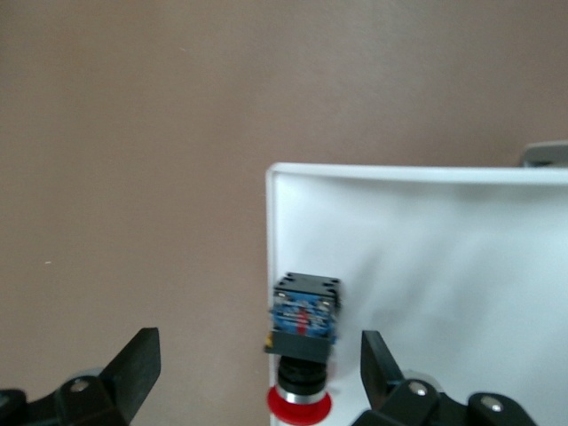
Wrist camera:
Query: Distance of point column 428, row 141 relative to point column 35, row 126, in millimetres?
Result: 447 mm
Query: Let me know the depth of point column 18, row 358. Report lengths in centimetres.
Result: 50.3 cm
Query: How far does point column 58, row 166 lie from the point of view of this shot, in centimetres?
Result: 41.7 cm
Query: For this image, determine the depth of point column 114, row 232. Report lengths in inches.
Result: 16.3 in
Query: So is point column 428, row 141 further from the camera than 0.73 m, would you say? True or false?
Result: false
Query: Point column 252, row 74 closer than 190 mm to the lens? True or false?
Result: false
